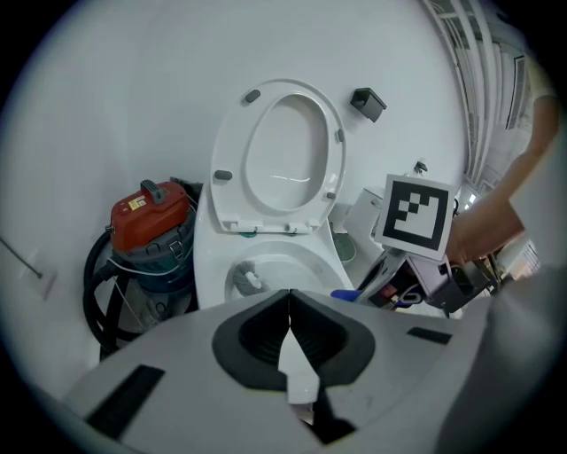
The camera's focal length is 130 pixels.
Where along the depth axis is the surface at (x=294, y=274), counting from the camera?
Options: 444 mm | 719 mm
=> 444 mm
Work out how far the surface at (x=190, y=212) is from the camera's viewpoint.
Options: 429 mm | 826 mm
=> 429 mm
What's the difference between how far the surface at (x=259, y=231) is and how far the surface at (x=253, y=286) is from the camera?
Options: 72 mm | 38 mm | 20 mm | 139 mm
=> 72 mm
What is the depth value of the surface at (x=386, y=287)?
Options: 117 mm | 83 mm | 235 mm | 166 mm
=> 117 mm
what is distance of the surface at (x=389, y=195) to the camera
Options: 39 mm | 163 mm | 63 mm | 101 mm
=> 101 mm
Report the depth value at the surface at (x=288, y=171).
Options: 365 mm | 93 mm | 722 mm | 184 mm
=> 365 mm
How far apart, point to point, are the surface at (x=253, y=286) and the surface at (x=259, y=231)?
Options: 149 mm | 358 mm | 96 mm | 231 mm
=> 149 mm
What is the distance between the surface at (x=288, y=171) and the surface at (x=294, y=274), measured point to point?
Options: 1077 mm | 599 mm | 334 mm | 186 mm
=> 334 mm
